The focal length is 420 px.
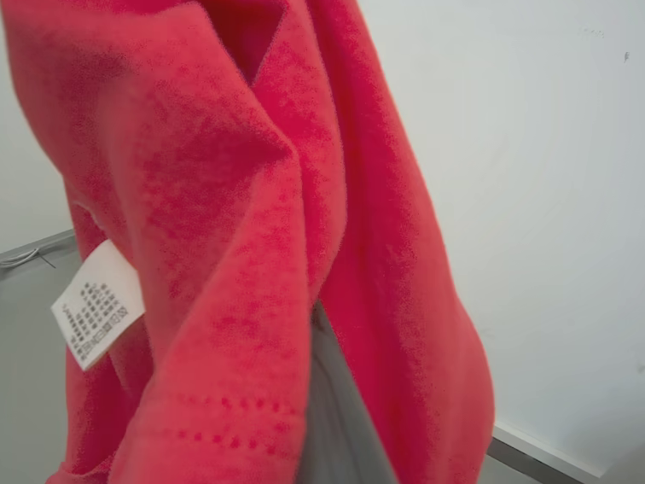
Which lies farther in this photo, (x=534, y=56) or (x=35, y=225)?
(x=35, y=225)

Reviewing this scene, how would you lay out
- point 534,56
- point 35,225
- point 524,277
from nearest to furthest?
point 534,56
point 524,277
point 35,225

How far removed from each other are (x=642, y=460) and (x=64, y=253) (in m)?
1.17

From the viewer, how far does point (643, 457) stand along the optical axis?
0.40 m

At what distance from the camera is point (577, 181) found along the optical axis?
19.65 inches

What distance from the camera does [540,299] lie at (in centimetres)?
56.0

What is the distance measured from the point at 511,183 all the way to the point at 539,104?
0.10 meters

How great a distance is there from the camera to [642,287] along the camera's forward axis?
1.629 ft

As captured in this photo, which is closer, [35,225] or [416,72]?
[416,72]

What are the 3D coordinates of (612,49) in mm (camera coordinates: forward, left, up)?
(445, -299, 200)

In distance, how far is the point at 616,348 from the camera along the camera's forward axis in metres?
0.53

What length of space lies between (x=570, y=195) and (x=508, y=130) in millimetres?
105

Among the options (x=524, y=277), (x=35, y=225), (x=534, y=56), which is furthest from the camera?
(x=35, y=225)

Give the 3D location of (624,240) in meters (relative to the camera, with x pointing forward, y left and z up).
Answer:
(0.493, -0.346, 0.002)

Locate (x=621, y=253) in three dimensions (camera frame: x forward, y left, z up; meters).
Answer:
(0.498, -0.346, -0.013)

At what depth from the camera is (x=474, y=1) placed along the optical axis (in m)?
0.49

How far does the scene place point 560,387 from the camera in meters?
0.58

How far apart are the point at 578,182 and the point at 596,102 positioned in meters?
0.09

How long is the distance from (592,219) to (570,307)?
117 mm

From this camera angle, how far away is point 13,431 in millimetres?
584

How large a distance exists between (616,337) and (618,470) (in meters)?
0.17

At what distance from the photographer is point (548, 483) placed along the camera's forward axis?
2.056ft

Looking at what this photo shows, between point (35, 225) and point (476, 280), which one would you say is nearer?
point (476, 280)
